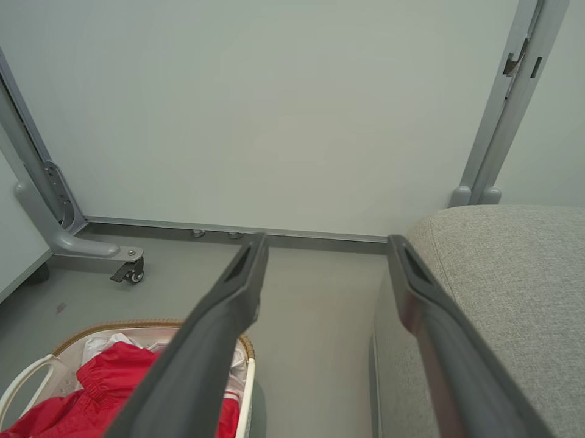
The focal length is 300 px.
[request] i need the depth for the spot at <384, 114>
No need to be exact. Write numbers in words.
[reply] fifty-seven centimetres
[request] How far off is the spot at <138, 97> from whoever took this picture? No need to be exact. Write numbers in words.
[reply] sixty-two centimetres
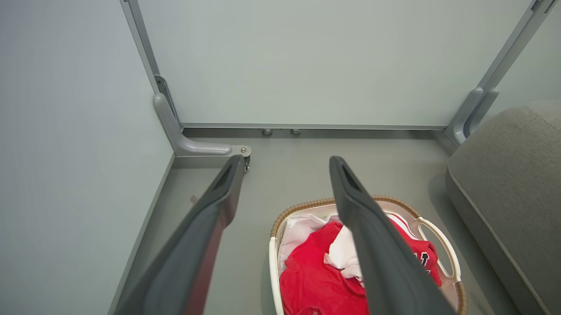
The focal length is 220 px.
[request] i need the depth for the spot at <388, 226>
No need to be exact. Write numbers in words.
[reply] seven centimetres
[request] How far off is the spot at <441, 15> from whoever took this picture? No need to be exact. Write numbers in words.
[reply] fifty-one centimetres
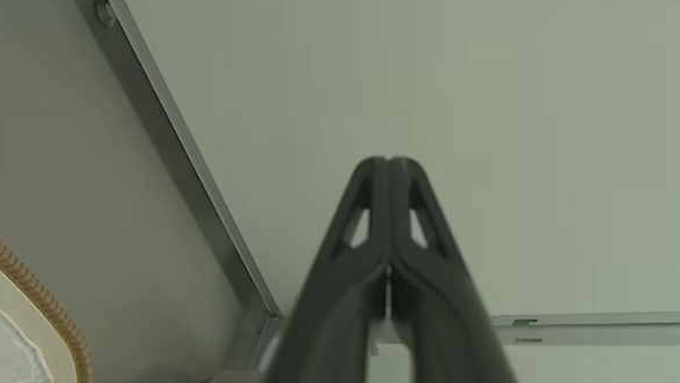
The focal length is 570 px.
[request] i need the depth for the spot at <17, 64>
No need to be exact. Write numbers in words.
[reply] fifty-nine centimetres
[request] How far off is the spot at <341, 4> from whoever took this picture? No need to be exact. Write numbers in words.
[reply] fifty-eight centimetres
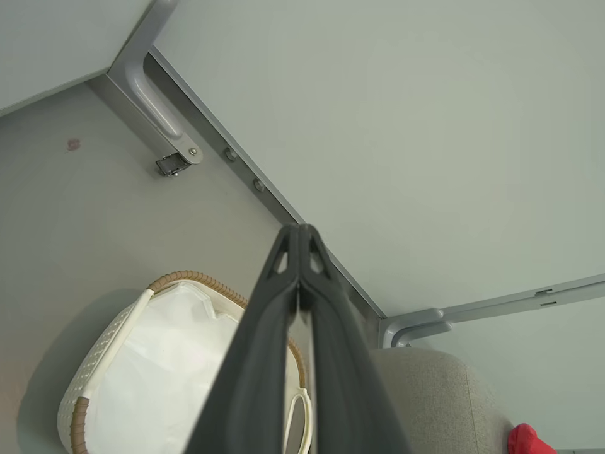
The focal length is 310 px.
[request] i need the depth for the spot at <109, 346>
No need to be exact. Write numbers in words.
[reply] twenty-eight centimetres
[request] How far off is the spot at <558, 397> from whoever took this picture? No need to be exact. Write numbers in words.
[reply] one hundred two centimetres
